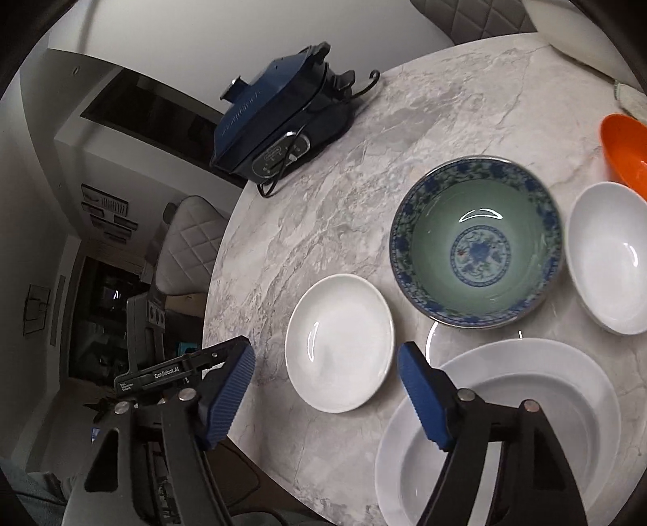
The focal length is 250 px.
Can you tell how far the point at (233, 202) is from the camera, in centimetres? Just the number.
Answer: 209.6
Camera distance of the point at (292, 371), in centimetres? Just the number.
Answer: 30.2
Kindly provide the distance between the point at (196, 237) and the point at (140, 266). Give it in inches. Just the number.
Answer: 142.5
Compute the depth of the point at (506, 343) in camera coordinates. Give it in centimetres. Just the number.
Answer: 14.5
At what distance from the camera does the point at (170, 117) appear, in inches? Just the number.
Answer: 80.3
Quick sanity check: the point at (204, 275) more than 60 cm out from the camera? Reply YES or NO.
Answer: YES.
